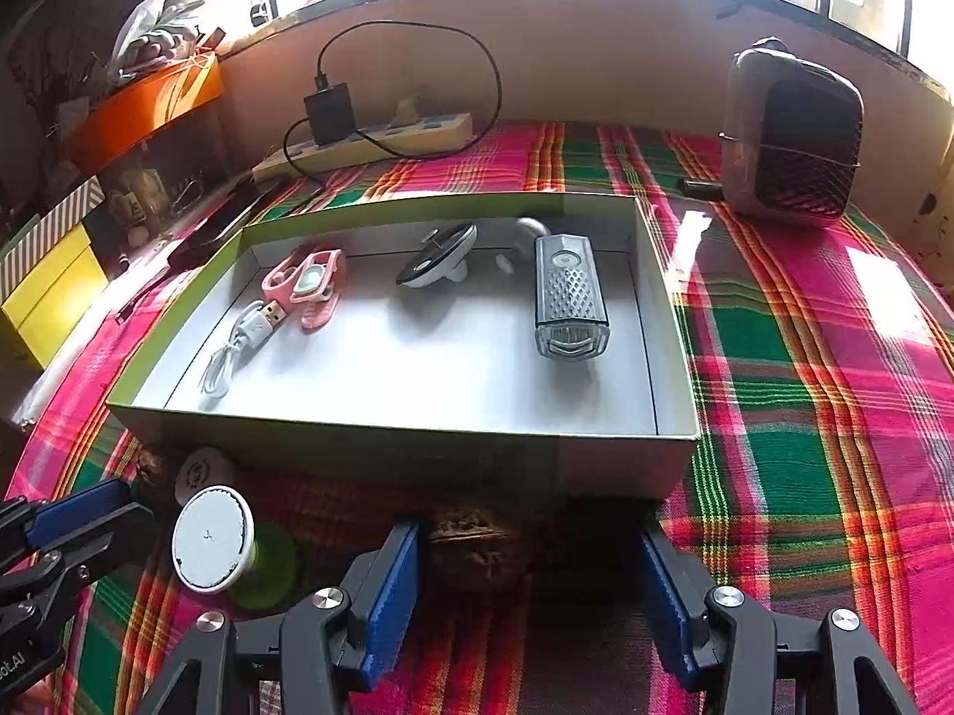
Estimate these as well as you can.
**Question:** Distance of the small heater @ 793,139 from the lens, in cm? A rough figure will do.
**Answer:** 19 cm

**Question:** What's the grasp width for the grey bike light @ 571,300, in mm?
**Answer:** 26 mm

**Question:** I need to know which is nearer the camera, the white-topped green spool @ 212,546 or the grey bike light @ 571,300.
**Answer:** the white-topped green spool

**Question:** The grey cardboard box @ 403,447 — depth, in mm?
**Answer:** 114 mm

